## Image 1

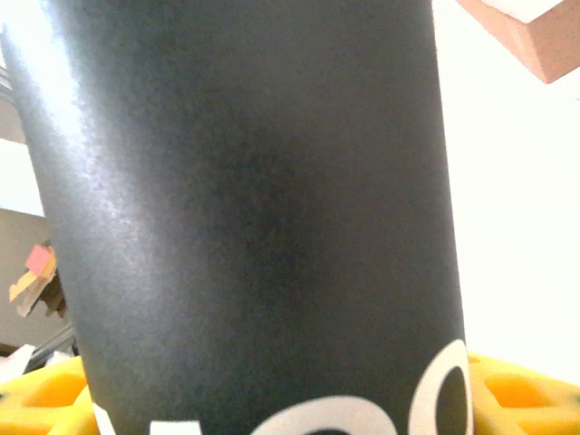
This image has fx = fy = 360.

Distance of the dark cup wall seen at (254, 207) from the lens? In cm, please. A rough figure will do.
4
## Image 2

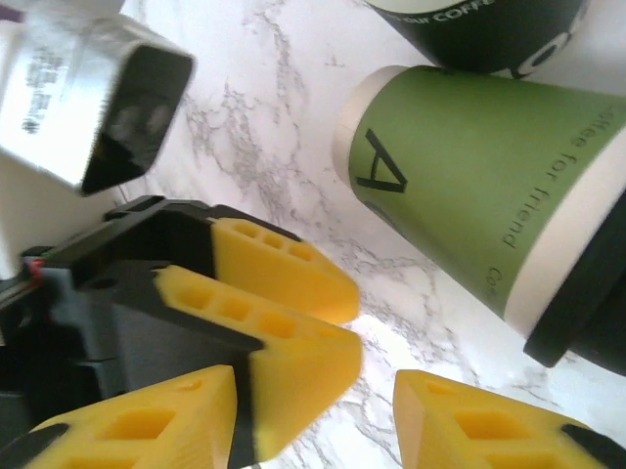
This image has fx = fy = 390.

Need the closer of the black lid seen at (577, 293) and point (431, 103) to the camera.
black lid seen at (577, 293)
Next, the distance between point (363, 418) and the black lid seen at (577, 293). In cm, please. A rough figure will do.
16
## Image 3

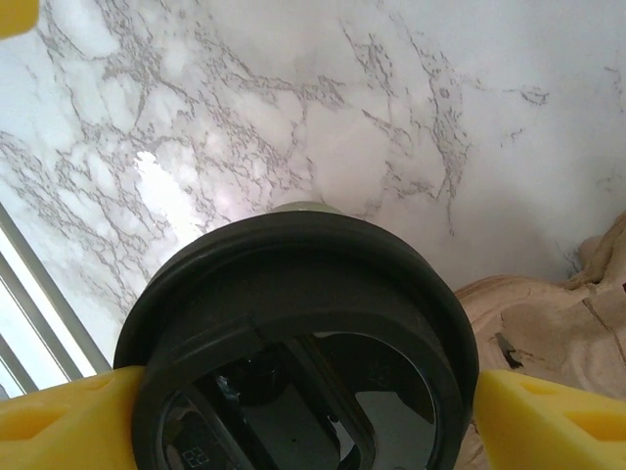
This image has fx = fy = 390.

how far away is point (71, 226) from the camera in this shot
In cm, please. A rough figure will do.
21
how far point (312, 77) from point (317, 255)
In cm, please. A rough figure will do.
13
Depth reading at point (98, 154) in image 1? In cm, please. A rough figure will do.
4
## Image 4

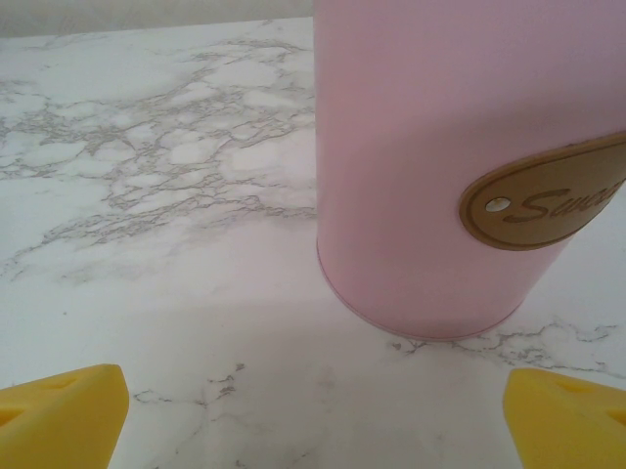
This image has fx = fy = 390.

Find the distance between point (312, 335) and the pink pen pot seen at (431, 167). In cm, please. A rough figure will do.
10
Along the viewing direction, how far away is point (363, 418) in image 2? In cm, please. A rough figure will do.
21
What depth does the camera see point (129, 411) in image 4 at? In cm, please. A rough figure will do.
15
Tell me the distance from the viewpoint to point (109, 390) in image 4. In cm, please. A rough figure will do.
9
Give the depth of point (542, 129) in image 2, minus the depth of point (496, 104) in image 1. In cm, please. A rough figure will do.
-20
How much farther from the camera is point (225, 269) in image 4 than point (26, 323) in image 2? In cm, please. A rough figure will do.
9
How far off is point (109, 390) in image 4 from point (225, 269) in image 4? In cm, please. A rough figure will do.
11
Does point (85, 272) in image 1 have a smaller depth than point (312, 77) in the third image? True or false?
True
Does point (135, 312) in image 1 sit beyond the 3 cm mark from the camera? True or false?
True
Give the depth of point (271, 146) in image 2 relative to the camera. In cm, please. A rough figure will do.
26
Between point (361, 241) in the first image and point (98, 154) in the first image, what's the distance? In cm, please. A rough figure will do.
3
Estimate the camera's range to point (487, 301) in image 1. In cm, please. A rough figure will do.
23
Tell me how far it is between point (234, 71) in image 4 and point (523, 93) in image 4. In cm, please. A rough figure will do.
28
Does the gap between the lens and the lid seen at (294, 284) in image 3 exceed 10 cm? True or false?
False
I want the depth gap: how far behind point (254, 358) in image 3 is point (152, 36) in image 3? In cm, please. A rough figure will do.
11
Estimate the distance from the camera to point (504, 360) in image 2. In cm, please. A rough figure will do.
18
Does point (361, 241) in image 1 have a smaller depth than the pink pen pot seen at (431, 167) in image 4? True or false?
True
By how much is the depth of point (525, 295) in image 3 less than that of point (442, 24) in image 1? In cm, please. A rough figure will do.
25
